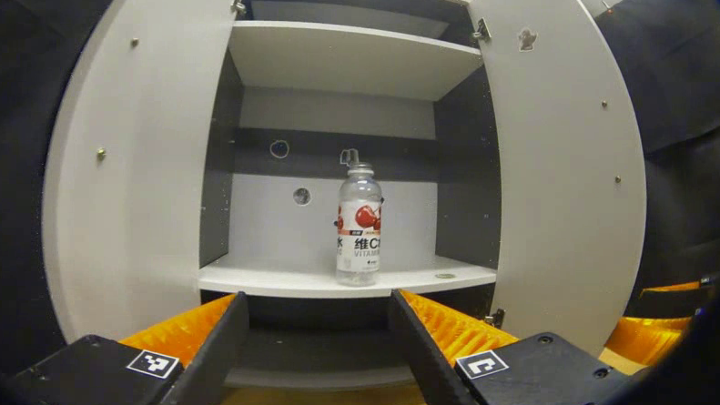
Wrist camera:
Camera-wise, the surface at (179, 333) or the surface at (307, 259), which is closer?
It's the surface at (179, 333).

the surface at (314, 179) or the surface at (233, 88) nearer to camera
It looks like the surface at (233, 88) is nearer.

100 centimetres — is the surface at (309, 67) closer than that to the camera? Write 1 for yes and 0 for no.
1

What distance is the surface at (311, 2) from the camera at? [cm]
About 45.1 centimetres from the camera.

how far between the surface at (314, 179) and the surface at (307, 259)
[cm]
About 20.2 centimetres, straight-line.

